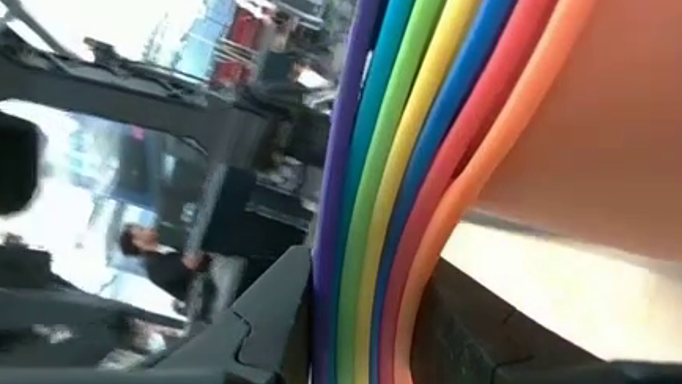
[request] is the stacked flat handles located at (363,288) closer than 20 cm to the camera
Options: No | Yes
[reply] Yes
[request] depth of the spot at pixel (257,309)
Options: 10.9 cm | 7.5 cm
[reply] 7.5 cm
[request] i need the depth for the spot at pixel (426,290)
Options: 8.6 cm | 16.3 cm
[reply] 8.6 cm
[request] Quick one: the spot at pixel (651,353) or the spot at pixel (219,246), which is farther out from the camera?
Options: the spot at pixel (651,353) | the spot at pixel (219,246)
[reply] the spot at pixel (219,246)
